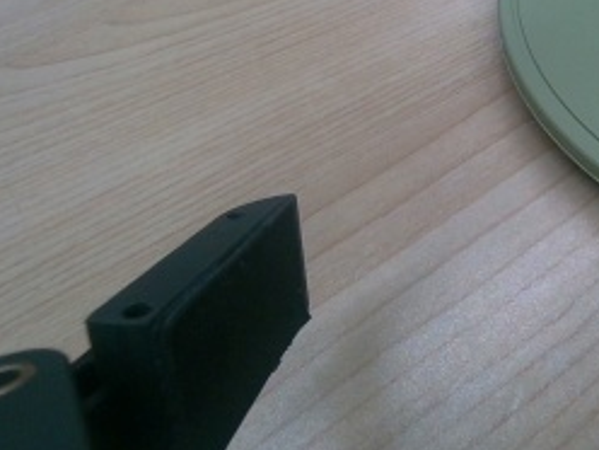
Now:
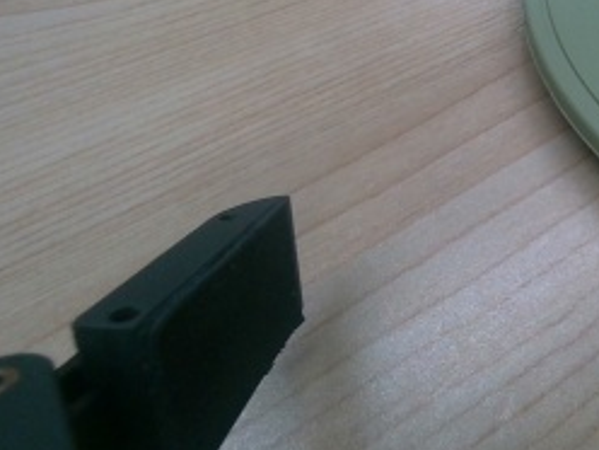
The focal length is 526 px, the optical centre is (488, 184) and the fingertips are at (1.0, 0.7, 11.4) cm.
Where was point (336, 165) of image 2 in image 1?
[348, 189]
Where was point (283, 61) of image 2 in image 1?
[293, 96]
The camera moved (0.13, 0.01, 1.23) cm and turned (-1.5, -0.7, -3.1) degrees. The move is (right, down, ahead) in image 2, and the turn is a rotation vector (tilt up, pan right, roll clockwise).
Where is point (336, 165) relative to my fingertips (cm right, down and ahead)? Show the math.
Same point in image 1: (348, 189)
Lens distortion: small
Without the rotation = (348, 189) rotated by (1.5, 0.7, 3.1) degrees = (355, 168)
Parallax in x = 355 - 336 = 19 px
Pixels from centre = 355 - 488 = -133 px
Depth = (focal length · move right - pixels from centre · move ahead) / parallax = (526 · 0.13 - (-133) · 1.23) / 19 = (68.38 - (-163.59)) / 19 = 231.97 / 19 = 12.2 cm
Right of the camera = (x - centre x) · depth / focal length = (336 - 488) · 12.2 / 526 = -3.5 cm
Down from the camera = (y - centre y) · depth / focal length = (165 - 184) · 12.2 / 526 = -0.4 cm
Offset = (right, down, depth) - fingertips = (-3.5, -0.4, 12.2) - (1.0, 0.7, 11.4) = (-4.5, -1.1, 0.8) cm
If I closed now, would that point be between the fingertips? maybe
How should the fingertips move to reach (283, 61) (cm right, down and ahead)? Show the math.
Same point in image 1: (293, 96)
Lens distortion: small
Without the rotation = (293, 96) rotated by (1.5, 0.7, 3.1) degrees = (305, 72)
Parallax in x = 305 - 283 = 22 px
Pixels from centre = 305 - 488 = -183 px
Depth = (focal length · move right - pixels from centre · move ahead) / parallax = (526 · 0.13 - (-183) · 1.23) / 22 = (68.38 - (-225.09)) / 22 = 293.47 / 22 = 13.3 cm
Right of the camera = (x - centre x) · depth / focal length = (283 - 488) · 13.3 / 526 = -5.2 cm
Down from the camera = (y - centre y) · depth / focal length = (61 - 184) · 13.3 / 526 = -3.1 cm
Offset = (right, down, depth) - fingertips = (-5.2, -3.1, 13.3) - (1.0, 0.7, 11.4) = (-6.2, -3.8, 1.9) cm
If I closed now, would that point be between the fingertips? no
